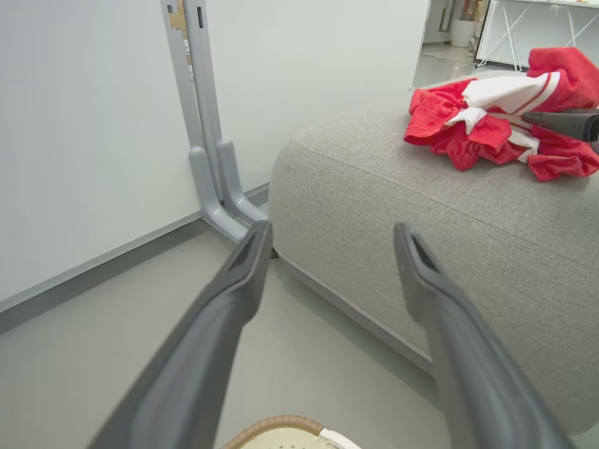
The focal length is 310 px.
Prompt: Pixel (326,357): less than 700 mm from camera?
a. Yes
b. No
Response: a.

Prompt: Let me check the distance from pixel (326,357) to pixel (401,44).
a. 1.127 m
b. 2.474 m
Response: a.

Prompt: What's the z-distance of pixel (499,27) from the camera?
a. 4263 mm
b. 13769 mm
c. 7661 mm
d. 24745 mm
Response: a.

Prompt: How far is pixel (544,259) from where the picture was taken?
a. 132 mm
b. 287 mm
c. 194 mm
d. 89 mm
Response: b.

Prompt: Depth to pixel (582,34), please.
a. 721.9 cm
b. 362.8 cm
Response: b.

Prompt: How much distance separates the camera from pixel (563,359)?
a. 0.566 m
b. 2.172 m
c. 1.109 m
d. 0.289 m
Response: d.

